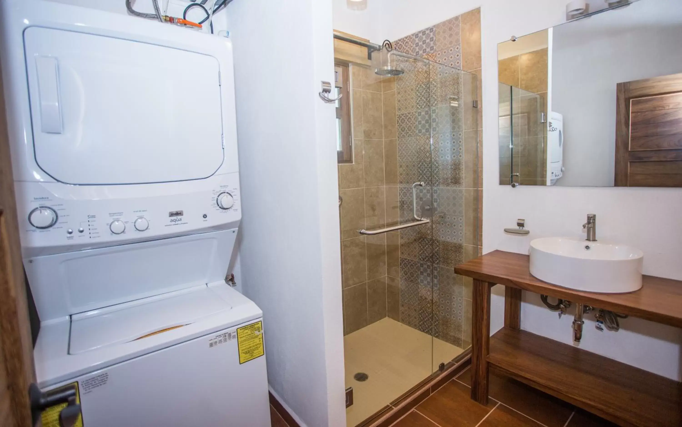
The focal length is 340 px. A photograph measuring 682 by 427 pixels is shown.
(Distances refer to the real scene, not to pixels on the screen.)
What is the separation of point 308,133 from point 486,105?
1215 mm

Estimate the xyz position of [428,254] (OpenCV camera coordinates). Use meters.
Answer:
(0.56, 0.26, 2.16)

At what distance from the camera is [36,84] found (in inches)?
41.8

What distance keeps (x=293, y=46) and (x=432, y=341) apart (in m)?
1.81

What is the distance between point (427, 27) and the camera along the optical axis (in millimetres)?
2186

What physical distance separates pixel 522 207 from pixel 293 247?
1.29m

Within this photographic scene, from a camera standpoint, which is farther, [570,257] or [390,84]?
[390,84]

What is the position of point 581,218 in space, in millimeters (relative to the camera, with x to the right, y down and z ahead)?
(1181, 25, 1667)

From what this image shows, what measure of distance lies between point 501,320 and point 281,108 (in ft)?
5.79

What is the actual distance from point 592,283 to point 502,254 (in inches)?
23.7

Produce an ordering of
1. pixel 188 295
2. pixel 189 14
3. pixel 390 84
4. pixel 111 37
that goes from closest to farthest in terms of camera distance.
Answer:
pixel 111 37 → pixel 188 295 → pixel 189 14 → pixel 390 84

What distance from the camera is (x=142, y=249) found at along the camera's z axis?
1.33 meters

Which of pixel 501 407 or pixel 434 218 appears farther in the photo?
pixel 434 218

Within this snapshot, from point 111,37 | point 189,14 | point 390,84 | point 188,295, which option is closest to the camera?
point 111,37

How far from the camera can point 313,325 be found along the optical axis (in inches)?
54.3

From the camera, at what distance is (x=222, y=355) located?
1235mm

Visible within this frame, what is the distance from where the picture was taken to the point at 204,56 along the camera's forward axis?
1367 mm

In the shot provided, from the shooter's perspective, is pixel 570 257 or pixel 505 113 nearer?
pixel 570 257

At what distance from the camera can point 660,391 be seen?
56.1 inches

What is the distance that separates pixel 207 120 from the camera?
1.39m

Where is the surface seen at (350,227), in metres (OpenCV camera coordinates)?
(0.05, 0.08, 1.95)

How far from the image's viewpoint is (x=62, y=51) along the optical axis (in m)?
1.10

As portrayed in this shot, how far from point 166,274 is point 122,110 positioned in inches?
26.2
